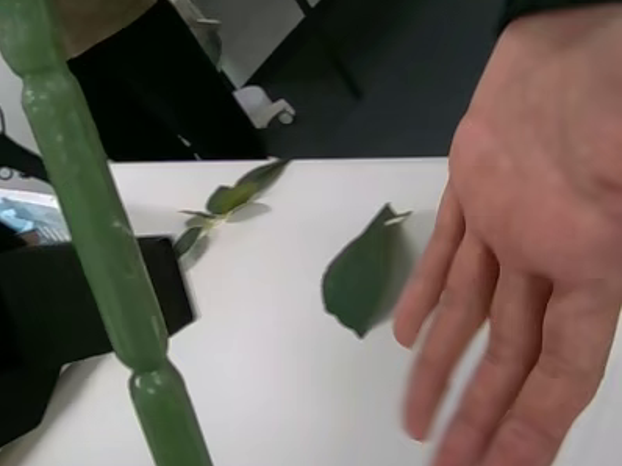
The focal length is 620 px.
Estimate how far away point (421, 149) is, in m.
1.757
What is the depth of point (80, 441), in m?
0.527
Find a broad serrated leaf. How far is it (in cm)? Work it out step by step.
Pixel: (357, 285)
Opposite edges: (335, 316), (402, 235)
Apparent size = √((402 − 335)² + (316 − 235)²) = 105 px
Physical size ≈ 8.2 cm
Depth = focal length × physical size / apparent size = 620 × 8.2 / 105 = 48.4 cm
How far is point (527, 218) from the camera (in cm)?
19.2
